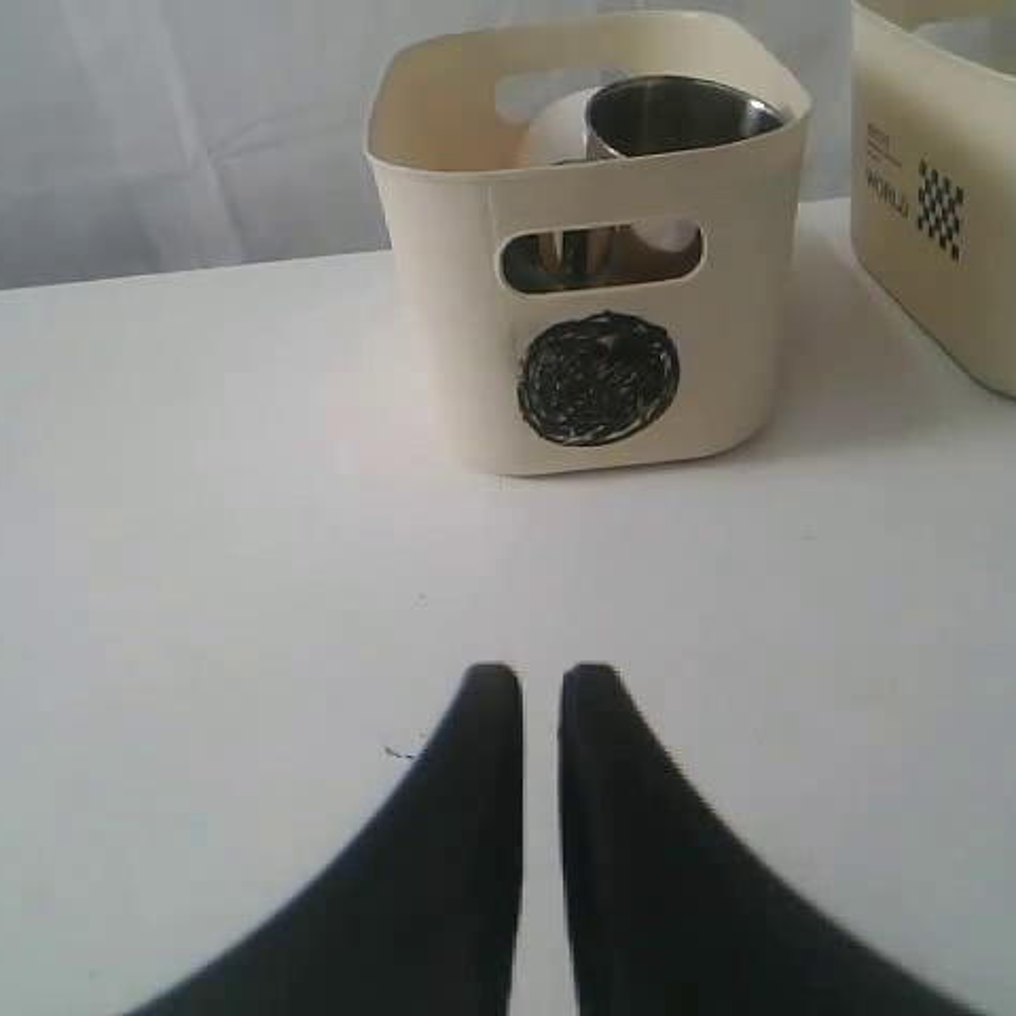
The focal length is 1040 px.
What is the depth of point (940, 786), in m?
0.33
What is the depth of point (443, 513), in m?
0.46
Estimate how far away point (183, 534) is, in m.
0.47
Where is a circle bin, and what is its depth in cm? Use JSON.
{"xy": [583, 255], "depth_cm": 43.7}
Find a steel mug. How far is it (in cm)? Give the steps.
Position in the image: (667, 117)
Endpoints: (587, 123), (764, 103)
Apparent size = √((764 - 587)² + (123 - 103)²) = 178 px
True size ≈ 7.7 cm
Distance from the camera = focal length · true size / apparent size = 1040 · 7.7 / 178 = 45.0 cm
